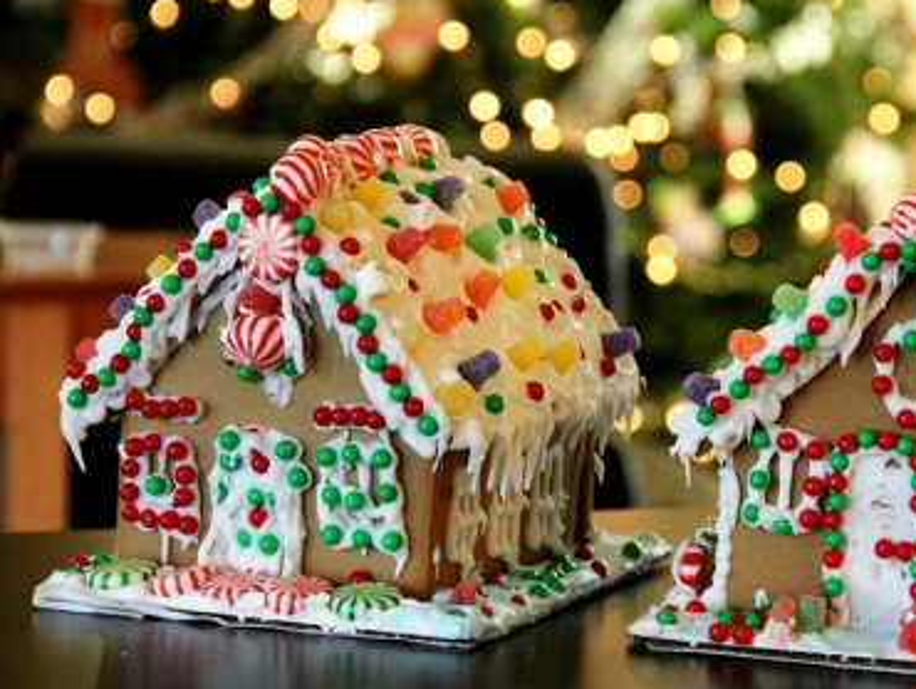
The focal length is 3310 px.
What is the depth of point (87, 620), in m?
1.217
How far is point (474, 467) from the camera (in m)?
1.204
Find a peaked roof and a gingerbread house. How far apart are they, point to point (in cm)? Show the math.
Peaked roof: pixel (387, 298), depth ≈ 121.0 cm
Gingerbread house: pixel (360, 405), depth ≈ 120.9 cm
Gap in the image plane ≈ 4.0 cm
Depth gap = 121.0 − 120.9 = 0.1 cm
Total distance = √(gap in the image plane² + depth gap²) = √(4.0² + 0.1²) = 4.0 cm
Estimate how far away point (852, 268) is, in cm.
116.7
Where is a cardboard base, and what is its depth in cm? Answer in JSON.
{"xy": [384, 623], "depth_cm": 118.6}
